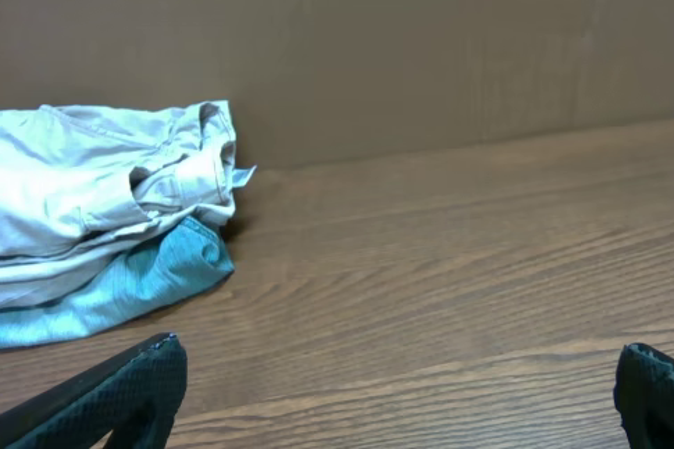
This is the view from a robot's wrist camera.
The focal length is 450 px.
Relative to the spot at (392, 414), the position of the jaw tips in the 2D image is higher.
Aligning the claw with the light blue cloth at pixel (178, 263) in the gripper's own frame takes 181 millimetres to the left and 132 millimetres down.
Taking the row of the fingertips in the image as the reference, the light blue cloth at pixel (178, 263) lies above it.
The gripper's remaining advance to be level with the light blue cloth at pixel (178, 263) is 230 millimetres.
